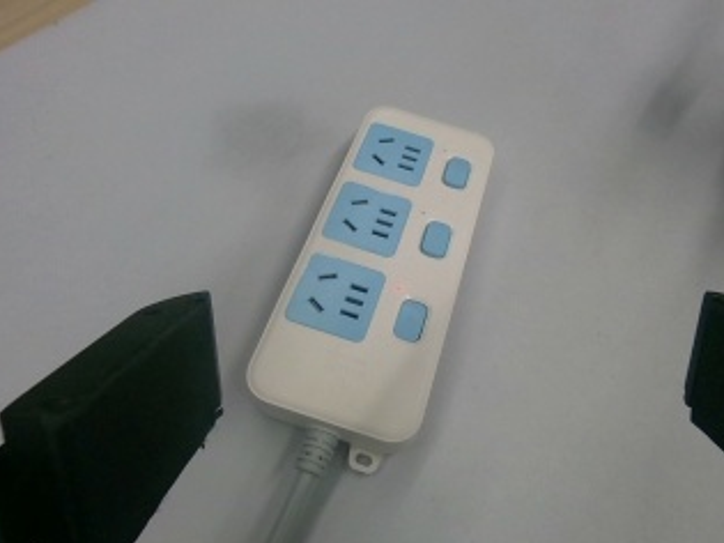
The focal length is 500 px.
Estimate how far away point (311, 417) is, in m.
0.187
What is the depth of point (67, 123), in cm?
27.2
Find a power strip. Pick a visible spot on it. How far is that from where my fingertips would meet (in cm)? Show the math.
Where the fingertips would meet: pixel (449, 309), depth ≈ 11.4 cm
Power strip: pixel (373, 277), depth ≈ 21.6 cm
Forward = object depth - fingertip depth = 21.6 - 11.4 = 10.2 cm
Right of the fingertips ≈ -2.4 cm
Down from the fingertips ≈ -0.7 cm
Total distance = √(forward² + right² + down²) = √(10.2² + (-2.4)² + (-0.7)²) = 10.5 cm
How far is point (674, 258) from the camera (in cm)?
28.0
